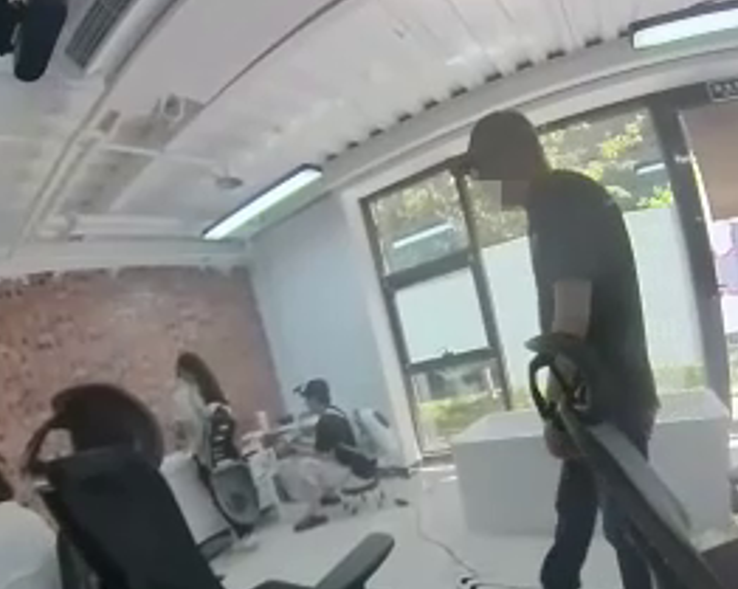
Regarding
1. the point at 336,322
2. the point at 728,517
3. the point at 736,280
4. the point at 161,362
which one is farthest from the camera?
the point at 336,322

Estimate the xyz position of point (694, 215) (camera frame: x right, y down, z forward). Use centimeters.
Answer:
(341.5, -108.3, 409.1)

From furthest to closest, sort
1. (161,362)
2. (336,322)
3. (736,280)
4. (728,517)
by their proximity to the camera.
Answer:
(336,322) > (161,362) > (736,280) > (728,517)

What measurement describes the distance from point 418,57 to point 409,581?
14.826 feet

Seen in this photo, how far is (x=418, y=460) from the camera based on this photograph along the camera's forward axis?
561.8 centimetres

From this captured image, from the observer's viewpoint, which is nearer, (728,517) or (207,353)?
(728,517)

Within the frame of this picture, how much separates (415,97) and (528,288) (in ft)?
8.178

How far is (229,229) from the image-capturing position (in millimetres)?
5148

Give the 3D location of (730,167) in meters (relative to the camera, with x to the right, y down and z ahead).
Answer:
(3.735, -1.647, 3.896)

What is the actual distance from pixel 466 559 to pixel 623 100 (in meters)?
5.050

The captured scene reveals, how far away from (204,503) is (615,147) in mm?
6000

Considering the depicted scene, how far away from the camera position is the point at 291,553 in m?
3.444

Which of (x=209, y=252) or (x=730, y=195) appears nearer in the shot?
(x=730, y=195)

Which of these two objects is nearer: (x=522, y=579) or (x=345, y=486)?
(x=522, y=579)

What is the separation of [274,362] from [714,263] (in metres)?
6.038

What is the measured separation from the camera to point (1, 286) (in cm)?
385.0

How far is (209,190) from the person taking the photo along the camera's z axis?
534.6 cm

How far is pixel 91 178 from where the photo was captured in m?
4.191

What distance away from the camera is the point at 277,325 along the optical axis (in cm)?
664.2

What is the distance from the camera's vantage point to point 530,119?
4790 mm

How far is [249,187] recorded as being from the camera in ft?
19.053

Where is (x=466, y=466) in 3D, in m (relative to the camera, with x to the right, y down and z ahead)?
(0.778, 1.317, 3.087)

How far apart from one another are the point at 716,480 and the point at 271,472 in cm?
462.7
